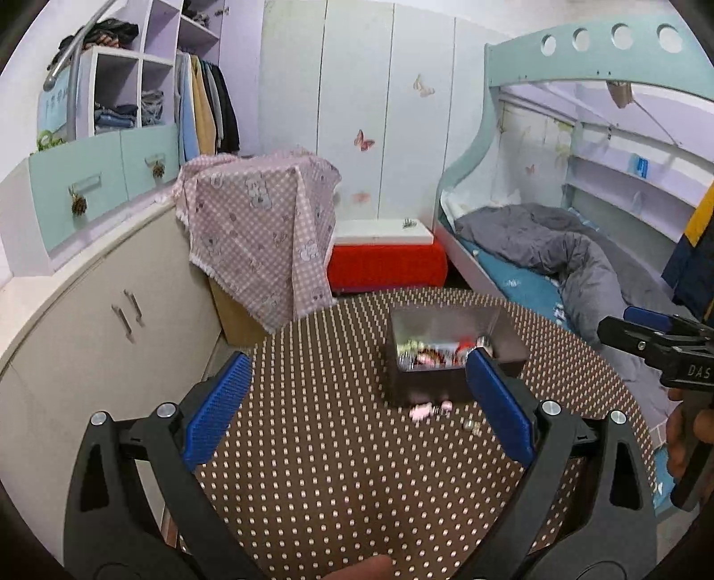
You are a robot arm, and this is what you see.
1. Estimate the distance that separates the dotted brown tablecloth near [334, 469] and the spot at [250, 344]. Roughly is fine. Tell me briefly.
4 feet
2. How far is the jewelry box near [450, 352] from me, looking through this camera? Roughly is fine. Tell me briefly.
Estimated at 1 foot.
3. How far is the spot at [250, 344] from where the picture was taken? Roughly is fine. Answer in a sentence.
It's 4 feet away.
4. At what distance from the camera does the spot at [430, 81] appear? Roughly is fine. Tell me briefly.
Looks like 4 feet.
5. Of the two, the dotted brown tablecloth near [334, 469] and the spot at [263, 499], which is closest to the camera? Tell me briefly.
Looks like the spot at [263, 499].
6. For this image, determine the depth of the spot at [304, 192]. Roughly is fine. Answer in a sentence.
It's roughly 3 feet from the lens.
